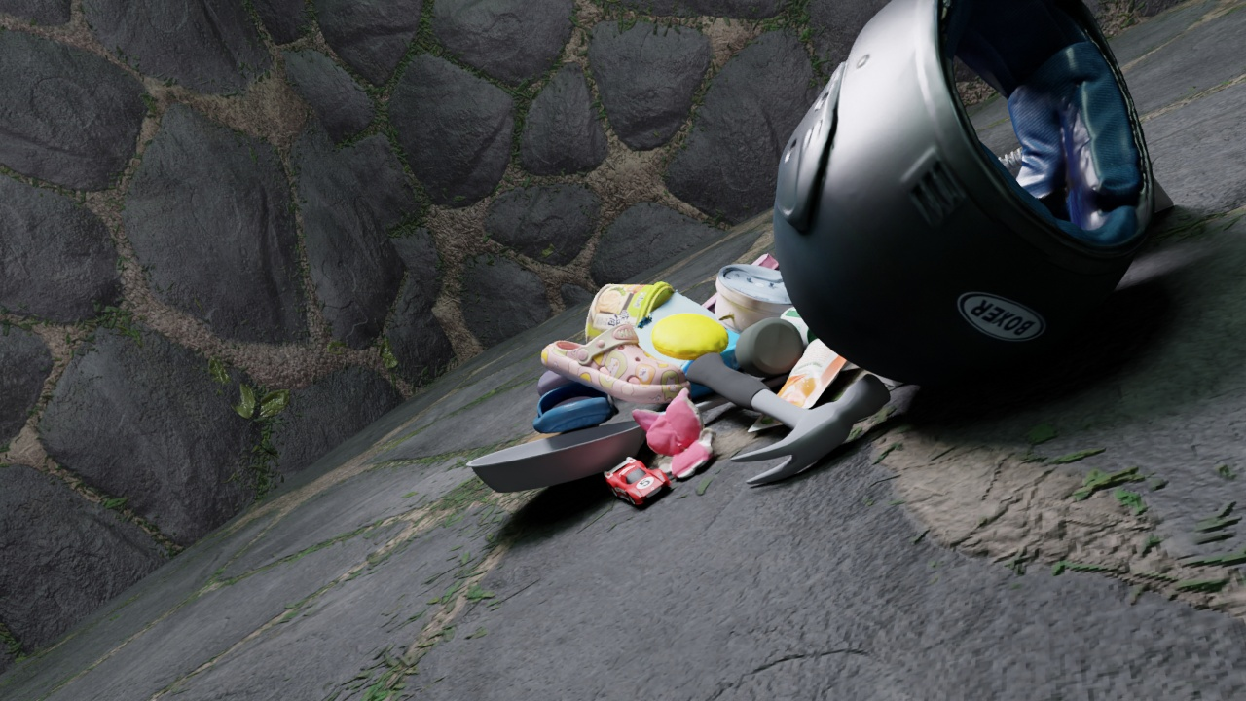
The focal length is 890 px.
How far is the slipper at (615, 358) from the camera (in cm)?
104.6
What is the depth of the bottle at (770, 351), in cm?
95.4
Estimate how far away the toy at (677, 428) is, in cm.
86.0
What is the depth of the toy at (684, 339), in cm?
106.5
